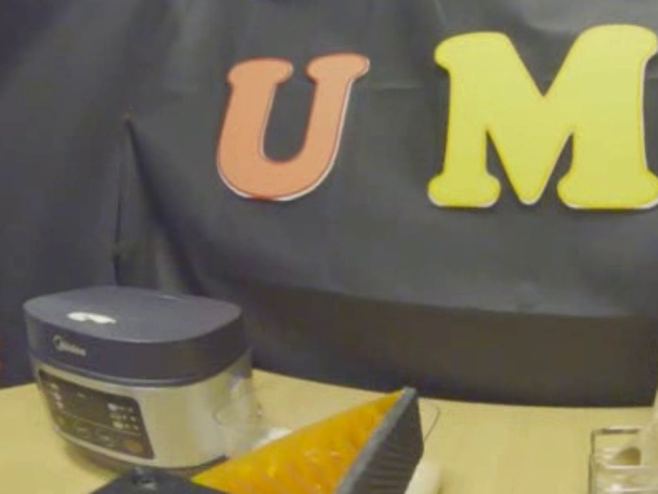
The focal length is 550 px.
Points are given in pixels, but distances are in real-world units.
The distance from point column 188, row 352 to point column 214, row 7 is 1.000 metres.
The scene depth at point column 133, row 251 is 1.201 metres.
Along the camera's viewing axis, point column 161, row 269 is 1.175 metres out.
